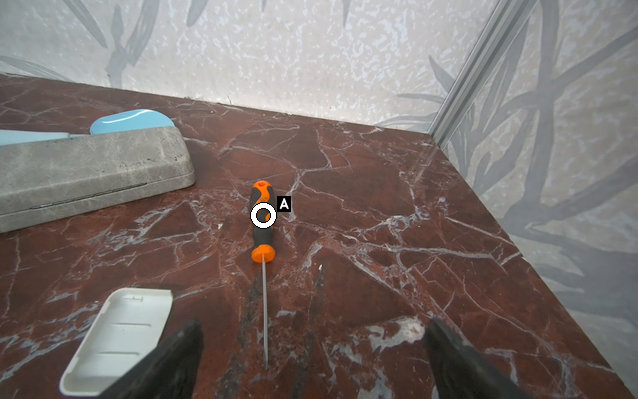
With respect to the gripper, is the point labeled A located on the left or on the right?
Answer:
Left
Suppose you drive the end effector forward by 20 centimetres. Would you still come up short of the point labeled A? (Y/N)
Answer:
N
